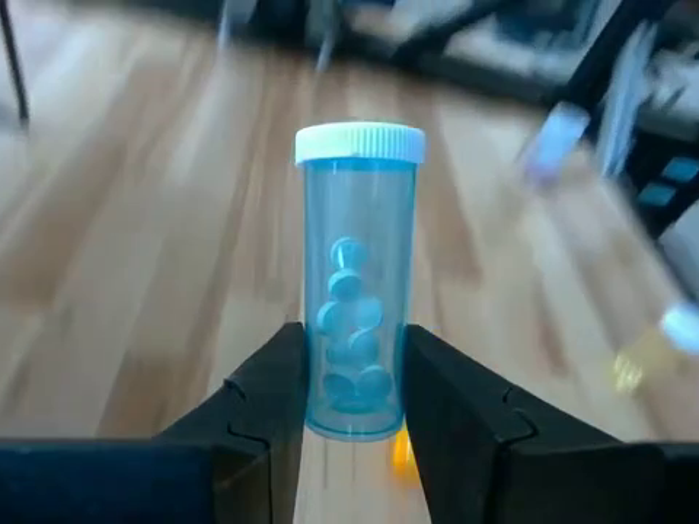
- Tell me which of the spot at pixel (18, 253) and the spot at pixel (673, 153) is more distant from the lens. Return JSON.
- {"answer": "spot at pixel (673, 153)"}
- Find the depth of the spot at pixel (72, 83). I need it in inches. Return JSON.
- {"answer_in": 14.4}
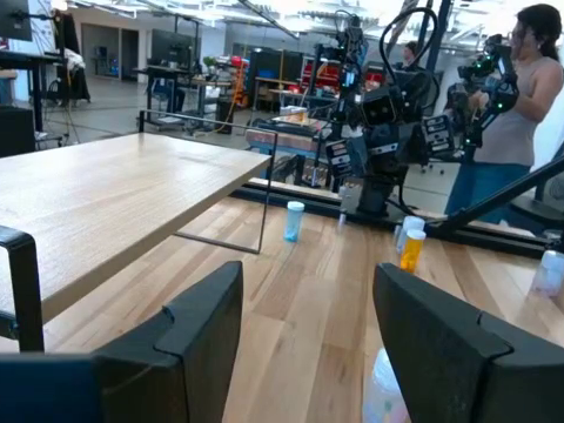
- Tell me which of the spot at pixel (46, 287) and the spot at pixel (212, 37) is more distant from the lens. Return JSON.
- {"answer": "spot at pixel (212, 37)"}
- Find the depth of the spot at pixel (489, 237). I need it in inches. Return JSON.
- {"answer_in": 28.2}
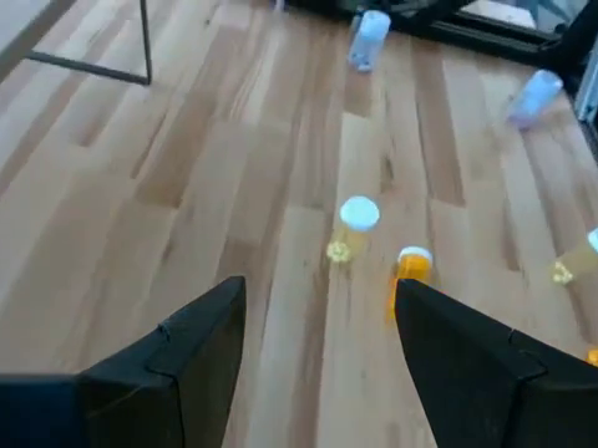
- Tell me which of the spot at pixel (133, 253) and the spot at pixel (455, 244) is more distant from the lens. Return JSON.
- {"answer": "spot at pixel (455, 244)"}
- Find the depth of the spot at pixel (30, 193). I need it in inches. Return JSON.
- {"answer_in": 12.5}
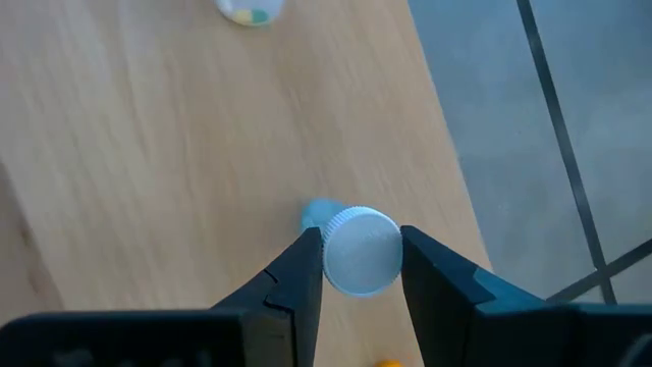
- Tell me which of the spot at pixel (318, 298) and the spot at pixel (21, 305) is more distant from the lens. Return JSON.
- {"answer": "spot at pixel (21, 305)"}
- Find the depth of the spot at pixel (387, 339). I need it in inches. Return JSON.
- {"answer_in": 6.7}
